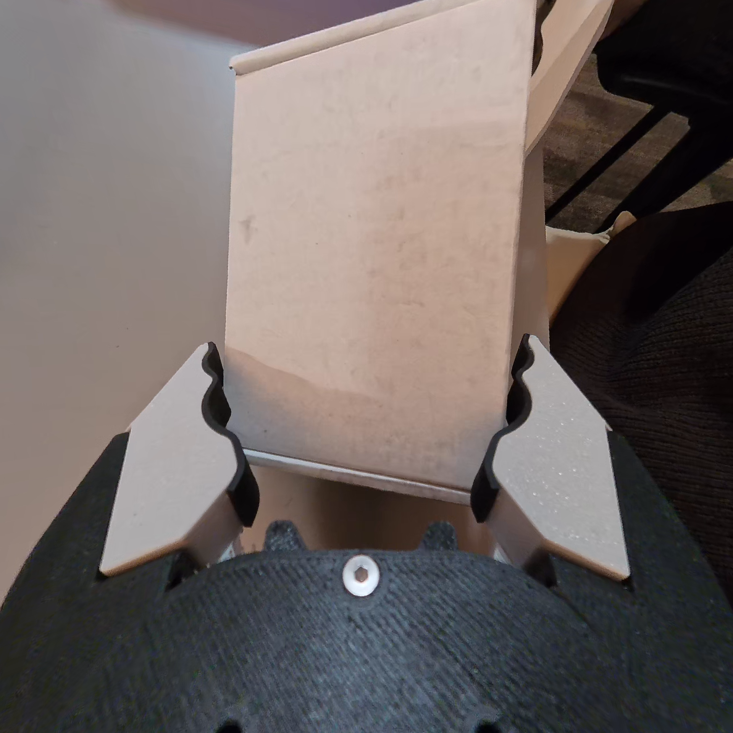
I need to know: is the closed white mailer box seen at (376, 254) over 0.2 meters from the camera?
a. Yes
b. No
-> b
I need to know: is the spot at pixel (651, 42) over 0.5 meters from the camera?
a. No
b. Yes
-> a
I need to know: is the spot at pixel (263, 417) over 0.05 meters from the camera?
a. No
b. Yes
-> b
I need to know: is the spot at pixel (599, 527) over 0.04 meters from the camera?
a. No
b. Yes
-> b
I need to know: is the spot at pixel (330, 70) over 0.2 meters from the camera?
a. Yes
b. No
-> b
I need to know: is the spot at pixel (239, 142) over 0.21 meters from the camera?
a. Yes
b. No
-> b
